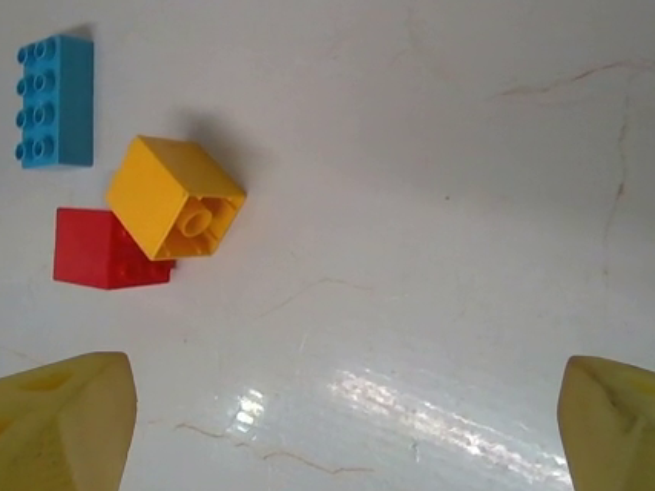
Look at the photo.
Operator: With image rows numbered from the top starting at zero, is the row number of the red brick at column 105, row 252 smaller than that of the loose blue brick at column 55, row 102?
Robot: no
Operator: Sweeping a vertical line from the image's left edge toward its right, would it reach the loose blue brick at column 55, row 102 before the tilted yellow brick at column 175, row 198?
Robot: yes
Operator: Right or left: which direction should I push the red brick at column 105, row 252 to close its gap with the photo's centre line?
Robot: right
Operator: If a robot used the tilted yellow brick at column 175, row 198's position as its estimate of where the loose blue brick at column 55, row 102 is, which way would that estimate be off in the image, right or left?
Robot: right
